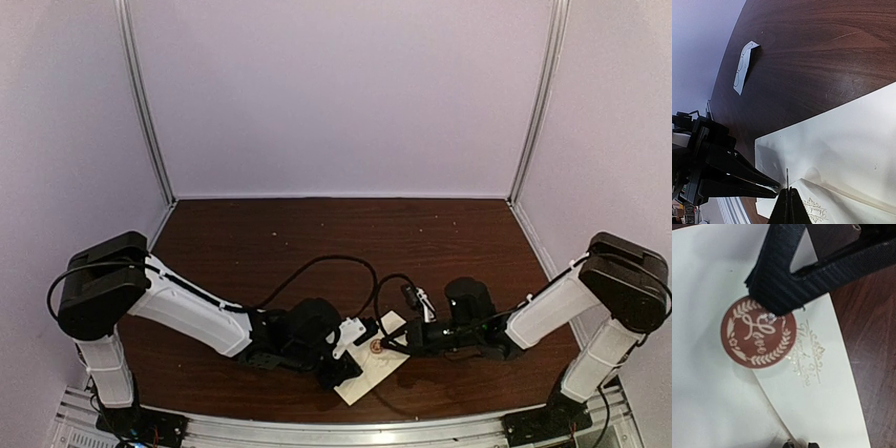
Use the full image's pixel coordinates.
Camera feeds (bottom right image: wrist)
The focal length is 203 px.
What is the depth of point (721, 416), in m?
0.094
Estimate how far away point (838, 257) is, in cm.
6.8
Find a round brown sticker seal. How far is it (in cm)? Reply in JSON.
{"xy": [758, 332], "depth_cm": 7.4}
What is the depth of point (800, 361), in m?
0.112
